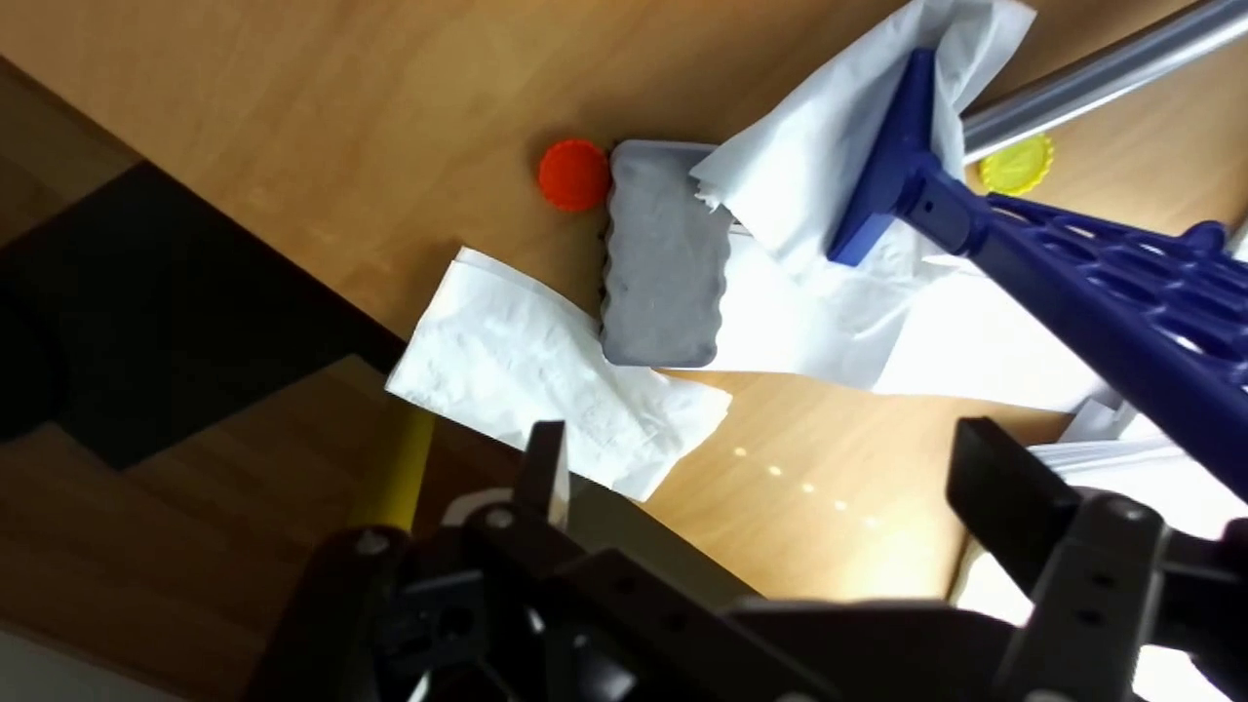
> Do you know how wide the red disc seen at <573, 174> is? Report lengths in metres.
Roughly 0.03 m
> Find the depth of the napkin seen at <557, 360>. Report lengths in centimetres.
Roughly 37 cm
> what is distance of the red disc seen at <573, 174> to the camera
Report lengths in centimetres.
Roughly 32 cm
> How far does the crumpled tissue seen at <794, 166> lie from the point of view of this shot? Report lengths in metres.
Roughly 0.31 m
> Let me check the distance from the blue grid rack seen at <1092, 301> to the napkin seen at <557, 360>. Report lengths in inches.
Roughly 9 in
